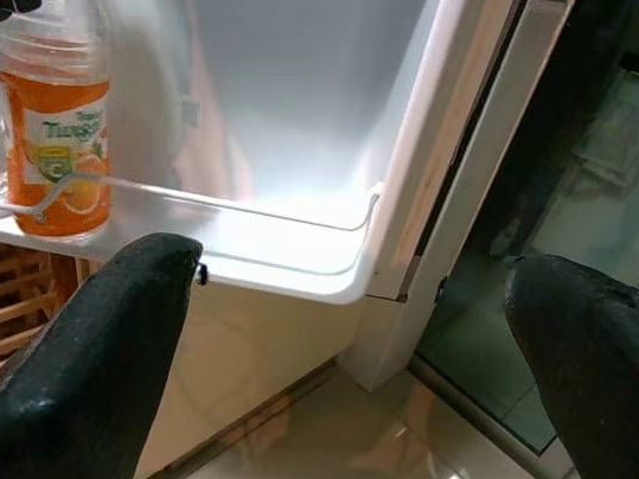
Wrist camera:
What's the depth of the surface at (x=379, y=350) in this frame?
932 millimeters
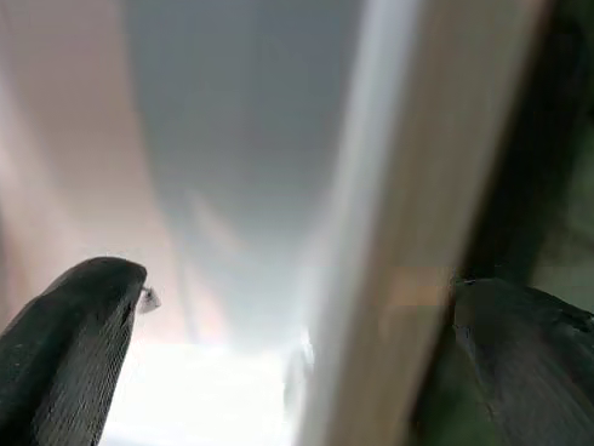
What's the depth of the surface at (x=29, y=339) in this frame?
63 millimeters
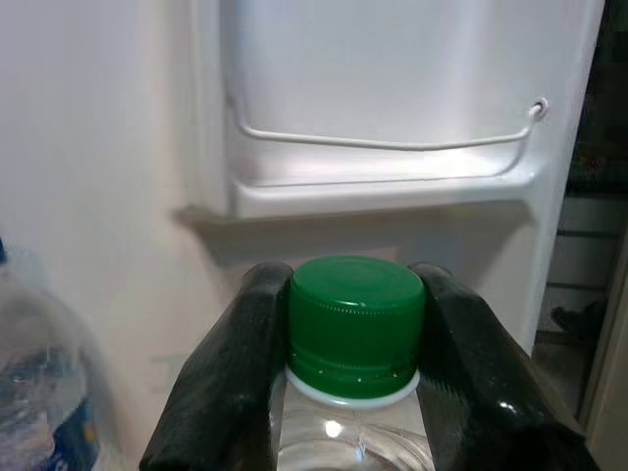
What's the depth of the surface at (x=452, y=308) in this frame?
73 millimeters
